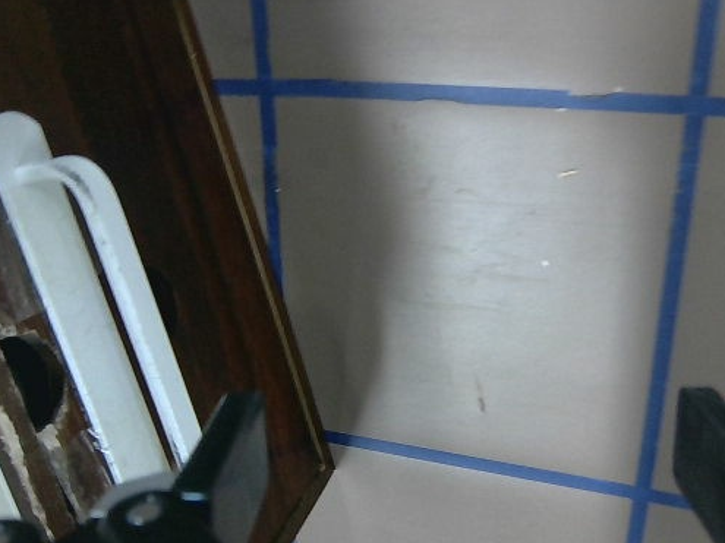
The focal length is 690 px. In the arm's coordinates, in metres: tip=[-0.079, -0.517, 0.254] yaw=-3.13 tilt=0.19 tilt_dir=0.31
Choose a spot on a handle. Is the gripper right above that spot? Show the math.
Handle: pixel (78, 315)
Going straight down, the gripper lands at: (526, 200)
Offset right in the image ≈ -0.167 m
Offset up in the image ≈ -0.019 m
Image right, in the arm's axes = (cos(yaw), sin(yaw)) = (cos(-3.13), sin(-3.13)) = (-1.000, -0.012)
Image up, in the arm's axes = (-sin(yaw), cos(yaw)) = (0.012, -1.000)
Move = offset right * image right + offset up * image up = -0.167 * (-1.000, -0.012) + (-0.019) * (0.012, -1.000) = (0.167, 0.021) m
Goal = tip + move = (-0.079, -0.517) + (0.167, 0.021) = (0.088, -0.496) m
Length of the move = sqrt(0.167^2 + 0.021^2) = 0.168 m
Lined up (within 0.02 m)? 0.168 >= 0.02, so no
